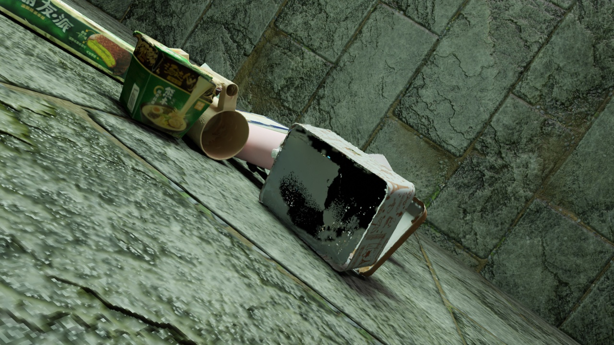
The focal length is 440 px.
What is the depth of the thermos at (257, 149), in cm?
73.1
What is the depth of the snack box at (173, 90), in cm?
62.9
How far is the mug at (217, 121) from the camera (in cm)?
70.0
